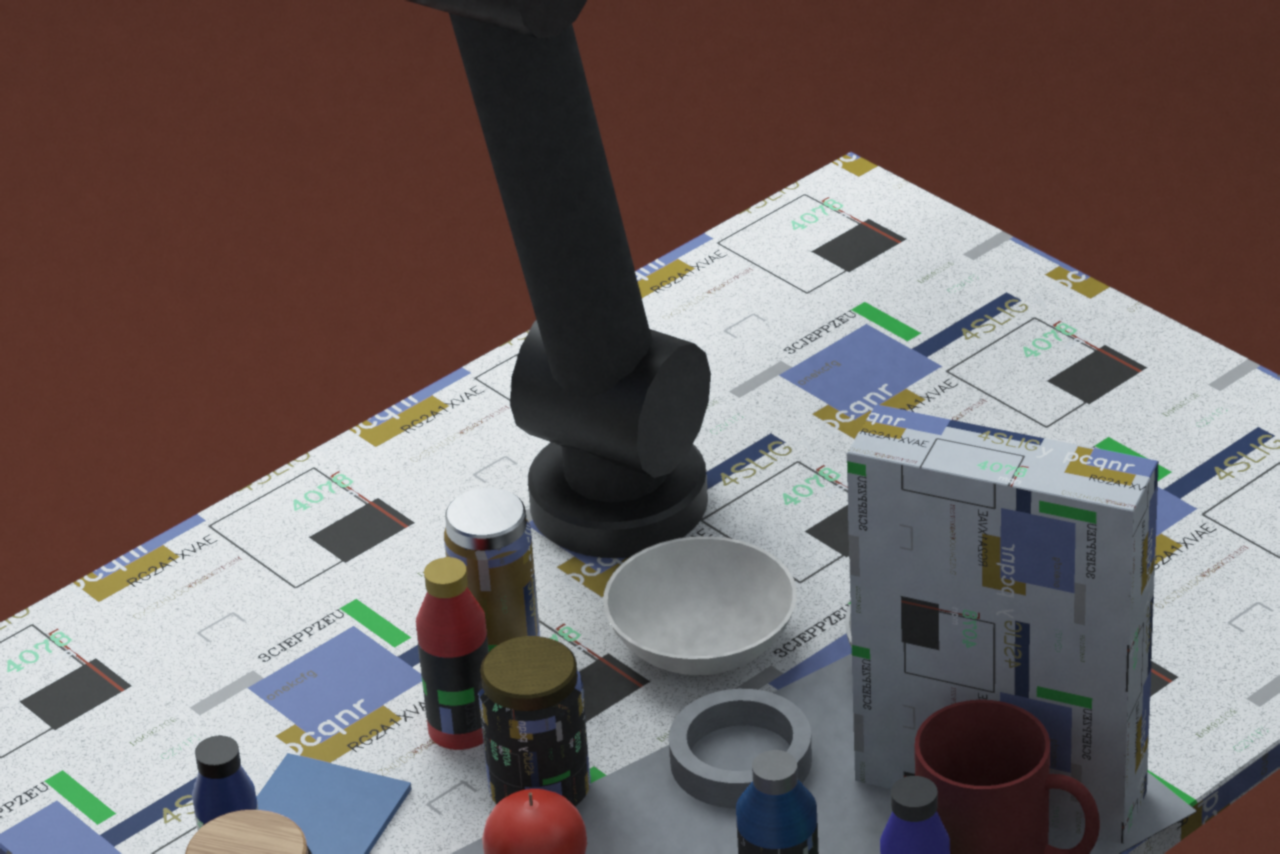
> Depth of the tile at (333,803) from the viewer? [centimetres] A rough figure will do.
It's roughly 267 cm from the lens.
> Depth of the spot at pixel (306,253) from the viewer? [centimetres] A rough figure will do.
It's roughly 496 cm from the lens.
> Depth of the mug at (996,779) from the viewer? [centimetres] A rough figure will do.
It's roughly 259 cm from the lens.
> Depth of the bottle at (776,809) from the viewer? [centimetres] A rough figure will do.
It's roughly 250 cm from the lens.
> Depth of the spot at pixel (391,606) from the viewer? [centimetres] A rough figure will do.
It's roughly 285 cm from the lens.
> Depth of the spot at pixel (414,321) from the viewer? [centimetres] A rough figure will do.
It's roughly 482 cm from the lens.
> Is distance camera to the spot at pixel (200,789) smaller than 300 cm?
Yes
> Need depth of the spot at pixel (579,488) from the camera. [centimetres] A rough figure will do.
I'd say 289 cm.
